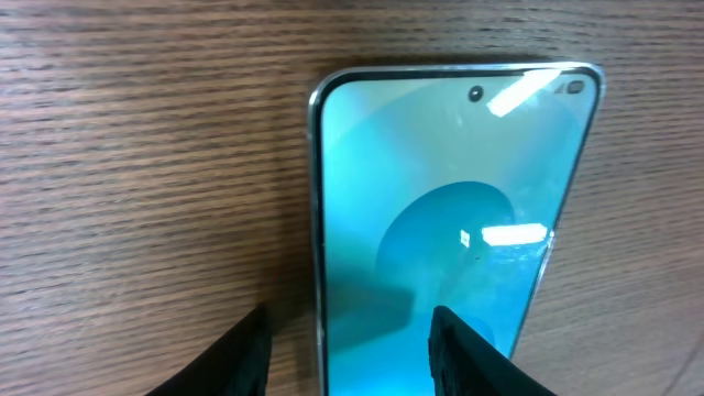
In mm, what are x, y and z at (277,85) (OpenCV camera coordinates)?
(-15, -23, 73)

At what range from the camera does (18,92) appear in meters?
0.061

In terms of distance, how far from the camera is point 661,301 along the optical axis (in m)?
0.169

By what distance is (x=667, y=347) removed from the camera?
0.196 meters

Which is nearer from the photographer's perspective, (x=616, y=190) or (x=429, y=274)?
(x=429, y=274)

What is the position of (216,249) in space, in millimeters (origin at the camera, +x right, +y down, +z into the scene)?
(-33, 12, 85)

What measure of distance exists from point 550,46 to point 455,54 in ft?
0.088

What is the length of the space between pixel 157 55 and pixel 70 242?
44 millimetres

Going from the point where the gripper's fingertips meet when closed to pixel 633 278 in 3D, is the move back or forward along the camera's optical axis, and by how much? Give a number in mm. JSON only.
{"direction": "forward", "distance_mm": 55}

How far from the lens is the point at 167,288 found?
0.086 meters

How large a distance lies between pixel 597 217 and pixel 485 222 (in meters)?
0.056

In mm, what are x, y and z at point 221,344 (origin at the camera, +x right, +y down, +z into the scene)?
(-26, 29, 69)

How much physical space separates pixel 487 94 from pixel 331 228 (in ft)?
0.154

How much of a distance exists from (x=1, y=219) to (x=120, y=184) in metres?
0.022

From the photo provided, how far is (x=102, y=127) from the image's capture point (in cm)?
6.7

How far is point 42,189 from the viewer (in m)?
0.068

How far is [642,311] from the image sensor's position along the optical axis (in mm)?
168

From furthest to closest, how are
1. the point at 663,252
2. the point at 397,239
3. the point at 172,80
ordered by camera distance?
the point at 663,252 → the point at 397,239 → the point at 172,80

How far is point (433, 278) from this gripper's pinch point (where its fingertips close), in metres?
0.027

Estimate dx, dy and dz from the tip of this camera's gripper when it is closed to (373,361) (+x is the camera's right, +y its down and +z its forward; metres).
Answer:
(0.007, 0.016, 0.014)

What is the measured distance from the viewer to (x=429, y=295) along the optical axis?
103 millimetres

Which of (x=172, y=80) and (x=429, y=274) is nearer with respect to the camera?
(x=172, y=80)

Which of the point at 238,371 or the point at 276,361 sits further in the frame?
the point at 276,361

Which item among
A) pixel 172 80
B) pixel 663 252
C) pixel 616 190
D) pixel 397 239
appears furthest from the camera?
pixel 663 252

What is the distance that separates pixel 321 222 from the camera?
84 millimetres

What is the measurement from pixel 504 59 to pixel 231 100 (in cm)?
6.4

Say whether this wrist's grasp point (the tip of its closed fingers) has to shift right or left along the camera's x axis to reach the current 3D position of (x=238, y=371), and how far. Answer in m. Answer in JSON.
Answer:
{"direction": "left", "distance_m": 0.021}
